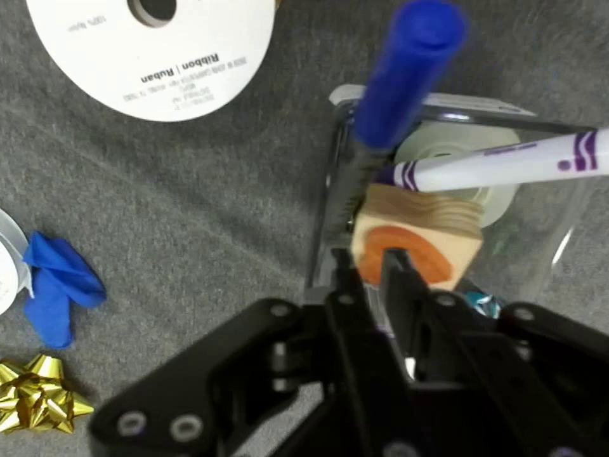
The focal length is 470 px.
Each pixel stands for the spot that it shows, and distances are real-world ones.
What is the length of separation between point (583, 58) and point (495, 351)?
0.203 metres

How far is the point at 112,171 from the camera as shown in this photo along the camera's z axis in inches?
9.84

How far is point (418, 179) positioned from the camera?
0.630 feet

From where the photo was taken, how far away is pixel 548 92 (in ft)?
0.803

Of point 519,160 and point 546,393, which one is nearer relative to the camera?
point 546,393

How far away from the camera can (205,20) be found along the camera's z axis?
197mm

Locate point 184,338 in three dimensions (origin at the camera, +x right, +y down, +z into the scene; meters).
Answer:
(-0.081, 0.075, 0.312)

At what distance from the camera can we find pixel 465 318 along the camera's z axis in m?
0.121

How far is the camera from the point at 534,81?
0.242 m

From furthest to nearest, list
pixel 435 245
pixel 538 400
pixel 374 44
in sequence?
pixel 374 44 > pixel 435 245 > pixel 538 400

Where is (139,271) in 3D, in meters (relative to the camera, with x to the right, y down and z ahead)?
(-0.101, 0.026, 0.283)

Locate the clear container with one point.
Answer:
(540, 237)

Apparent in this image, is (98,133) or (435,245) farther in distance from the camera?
(98,133)

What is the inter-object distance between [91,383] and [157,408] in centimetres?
28.4

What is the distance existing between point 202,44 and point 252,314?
136 millimetres

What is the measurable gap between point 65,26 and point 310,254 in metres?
0.170

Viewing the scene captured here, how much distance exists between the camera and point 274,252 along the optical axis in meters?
0.283

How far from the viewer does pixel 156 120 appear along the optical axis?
0.218m

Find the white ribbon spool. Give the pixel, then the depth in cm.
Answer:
(194,70), 20.7 cm

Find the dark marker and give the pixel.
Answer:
(381,124)
